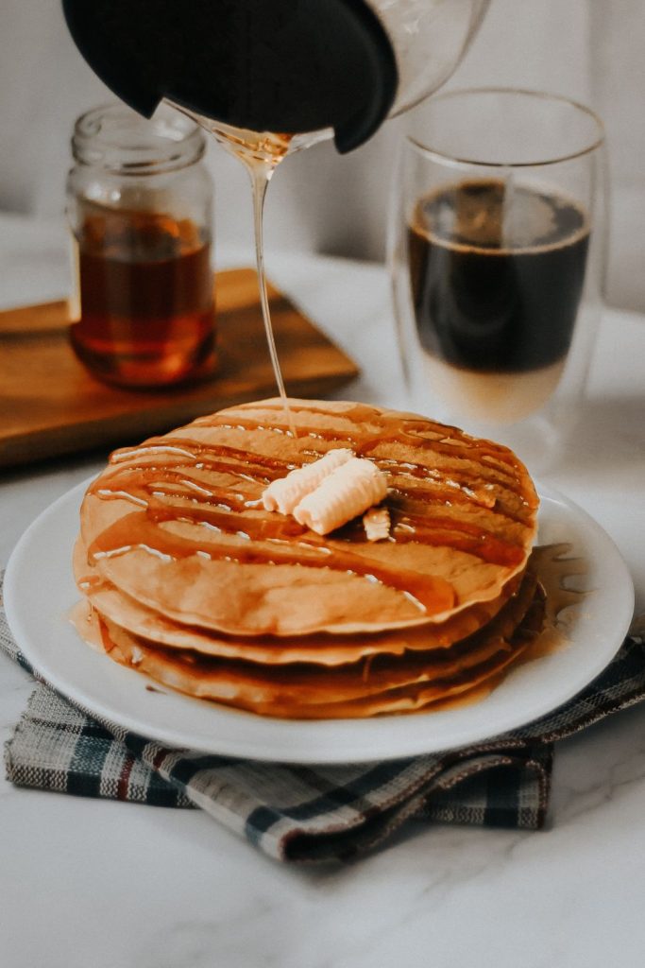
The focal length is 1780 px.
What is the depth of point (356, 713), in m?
0.545
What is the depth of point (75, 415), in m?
0.735
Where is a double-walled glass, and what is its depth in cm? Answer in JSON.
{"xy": [500, 264], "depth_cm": 70.2}
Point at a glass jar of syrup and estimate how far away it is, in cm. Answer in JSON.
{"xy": [143, 247], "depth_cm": 74.5}
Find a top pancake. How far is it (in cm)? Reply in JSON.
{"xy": [279, 562], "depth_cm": 56.7}
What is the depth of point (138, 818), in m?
0.556
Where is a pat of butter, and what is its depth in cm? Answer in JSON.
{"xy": [343, 495], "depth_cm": 57.6}
